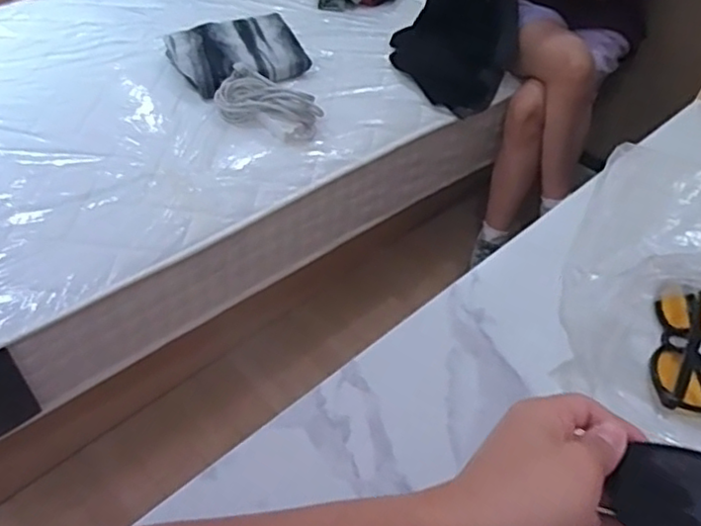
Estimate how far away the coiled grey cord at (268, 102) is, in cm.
139.5
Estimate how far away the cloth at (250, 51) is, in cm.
157.3
